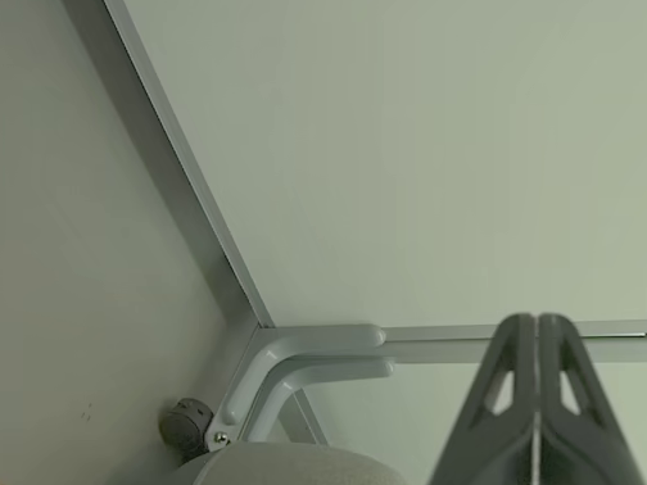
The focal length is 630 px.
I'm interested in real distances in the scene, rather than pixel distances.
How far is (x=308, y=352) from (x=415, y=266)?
0.748 ft

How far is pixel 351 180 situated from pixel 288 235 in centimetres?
12.5

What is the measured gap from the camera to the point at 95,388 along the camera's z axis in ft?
2.486

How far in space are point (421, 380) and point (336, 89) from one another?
1.538ft

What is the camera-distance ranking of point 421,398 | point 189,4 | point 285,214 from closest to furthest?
point 189,4 → point 285,214 → point 421,398

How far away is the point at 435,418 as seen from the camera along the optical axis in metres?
1.007

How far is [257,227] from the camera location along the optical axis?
856 mm

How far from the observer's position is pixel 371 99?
0.700 meters

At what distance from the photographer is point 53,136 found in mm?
739

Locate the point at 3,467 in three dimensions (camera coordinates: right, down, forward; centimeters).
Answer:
(-28.2, 20.5, 64.7)

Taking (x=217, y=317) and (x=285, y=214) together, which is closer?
(x=285, y=214)

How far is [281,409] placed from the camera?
103.0 cm

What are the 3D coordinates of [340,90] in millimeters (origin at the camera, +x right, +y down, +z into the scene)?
(21, -161, 706)

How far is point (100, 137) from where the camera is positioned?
79.9cm

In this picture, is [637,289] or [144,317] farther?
[144,317]

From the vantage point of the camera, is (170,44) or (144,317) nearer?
(170,44)

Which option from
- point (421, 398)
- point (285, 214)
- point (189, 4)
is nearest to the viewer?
point (189, 4)

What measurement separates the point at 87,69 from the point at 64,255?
207 mm

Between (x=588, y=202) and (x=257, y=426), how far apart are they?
1.811 feet

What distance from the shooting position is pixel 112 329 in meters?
0.790

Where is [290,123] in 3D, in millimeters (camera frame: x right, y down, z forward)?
(-31, -130, 747)

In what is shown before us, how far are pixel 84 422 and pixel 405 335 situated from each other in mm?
401

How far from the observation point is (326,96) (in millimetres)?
714
